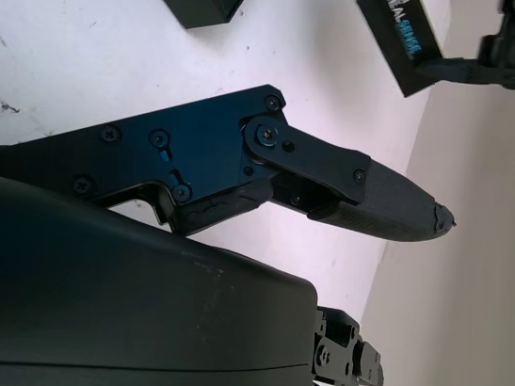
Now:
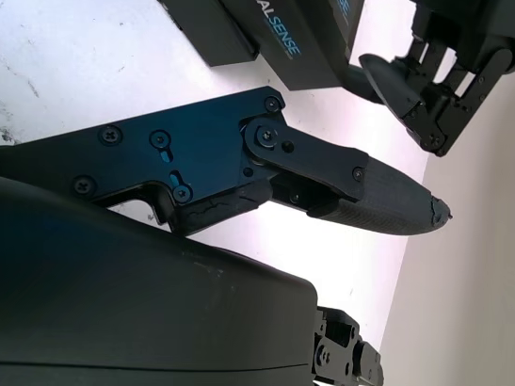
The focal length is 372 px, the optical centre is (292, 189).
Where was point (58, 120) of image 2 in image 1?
[28, 71]
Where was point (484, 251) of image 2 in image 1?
[462, 230]
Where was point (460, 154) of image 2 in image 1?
[445, 135]
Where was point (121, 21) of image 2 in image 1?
out of view
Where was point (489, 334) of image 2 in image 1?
[461, 309]
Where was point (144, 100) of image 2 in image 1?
[117, 58]
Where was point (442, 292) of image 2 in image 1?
[419, 268]
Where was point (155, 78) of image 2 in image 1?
[129, 37]
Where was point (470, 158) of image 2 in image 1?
[454, 139]
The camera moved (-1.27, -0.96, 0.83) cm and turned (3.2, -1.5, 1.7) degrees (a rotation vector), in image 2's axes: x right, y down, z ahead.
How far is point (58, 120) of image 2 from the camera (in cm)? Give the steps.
Same point in image 1: (28, 71)
Lens distortion: small
With the camera's turn undone = (28, 71) rotated by (-3.2, 1.5, -1.7) degrees = (43, 103)
Disparity in y = 103 - 120 = -17 px
Pixels from centre = 103 - 189 = -86 px
Depth = (focal length * move down - pixels from centre * move ahead) / disparity = (372 * (-0.96) - (-86) * 0.83) / (-17) = (-357.12 - (-71.38)) / (-17) = -285.74 / (-17) = 16.8 cm
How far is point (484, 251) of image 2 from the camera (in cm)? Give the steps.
Same point in image 1: (462, 230)
Lens distortion: small
With the camera's turn undone = (462, 230) rotated by (-3.2, 1.5, -1.7) degrees = (477, 247)
Disparity in x = 477 - 484 = -7 px, too small to triangulate
Depth by eye ~ 78.7 cm
